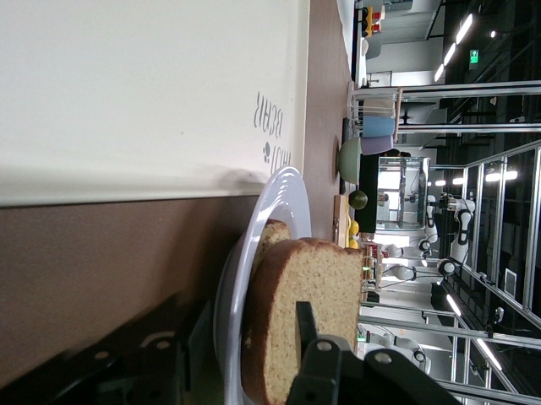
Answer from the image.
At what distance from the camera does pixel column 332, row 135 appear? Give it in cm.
78.1 cm
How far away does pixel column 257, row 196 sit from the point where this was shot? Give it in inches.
11.0 in
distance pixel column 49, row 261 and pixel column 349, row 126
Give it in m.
1.064 m
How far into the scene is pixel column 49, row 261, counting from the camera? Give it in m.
0.100 m
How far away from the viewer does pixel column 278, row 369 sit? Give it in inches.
7.5 in
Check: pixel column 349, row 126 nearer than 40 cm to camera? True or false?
False
